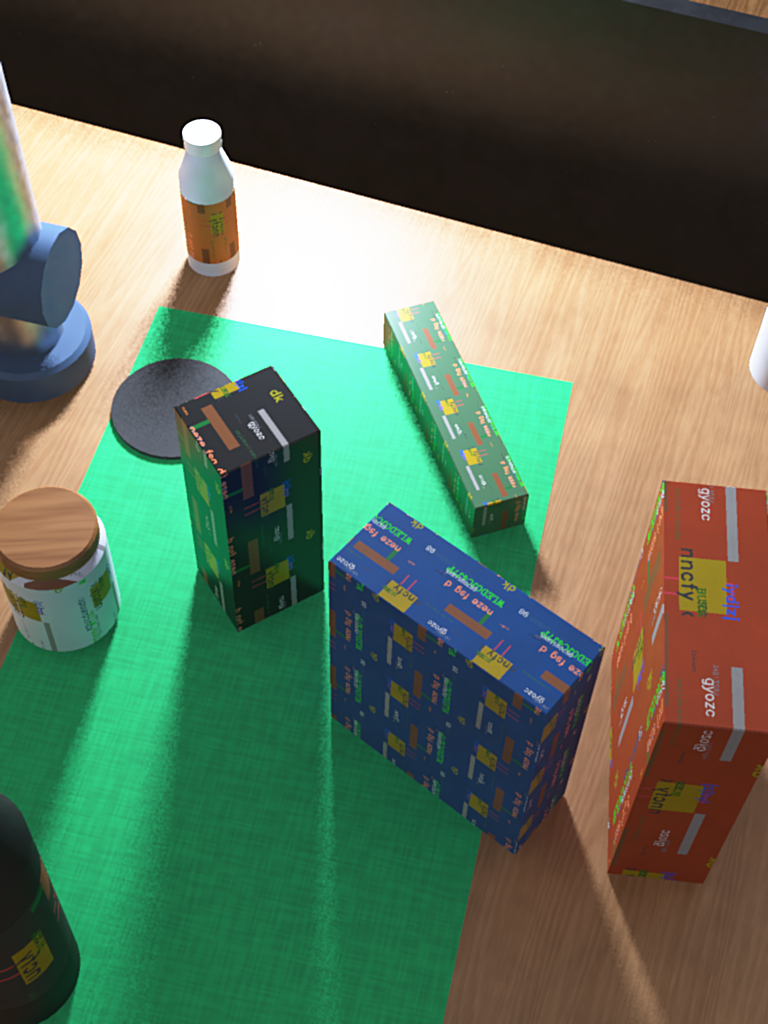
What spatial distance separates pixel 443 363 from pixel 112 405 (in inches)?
10.58

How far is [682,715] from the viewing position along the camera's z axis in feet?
2.655

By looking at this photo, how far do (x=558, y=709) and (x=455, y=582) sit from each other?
3.80 inches

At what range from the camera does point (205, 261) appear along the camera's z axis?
127.7 cm

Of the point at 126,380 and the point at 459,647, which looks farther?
the point at 126,380

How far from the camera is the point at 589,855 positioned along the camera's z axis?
0.987 m

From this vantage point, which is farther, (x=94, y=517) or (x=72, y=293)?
(x=72, y=293)

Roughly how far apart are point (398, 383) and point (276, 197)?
24.6 centimetres

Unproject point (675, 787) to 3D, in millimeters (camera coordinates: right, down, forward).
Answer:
(170, 161, 868)

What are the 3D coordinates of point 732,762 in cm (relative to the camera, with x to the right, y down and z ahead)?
(19.6, 14.1, 83.5)

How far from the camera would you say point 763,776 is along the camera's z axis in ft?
3.357

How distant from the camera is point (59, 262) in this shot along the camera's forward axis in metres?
1.128

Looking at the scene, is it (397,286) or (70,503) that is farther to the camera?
(397,286)

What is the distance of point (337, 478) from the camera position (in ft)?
3.822

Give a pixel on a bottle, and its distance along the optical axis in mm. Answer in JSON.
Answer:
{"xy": [208, 201], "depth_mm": 1221}

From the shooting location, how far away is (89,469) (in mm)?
1165

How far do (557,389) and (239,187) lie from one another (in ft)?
1.192

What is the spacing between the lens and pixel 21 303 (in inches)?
43.96
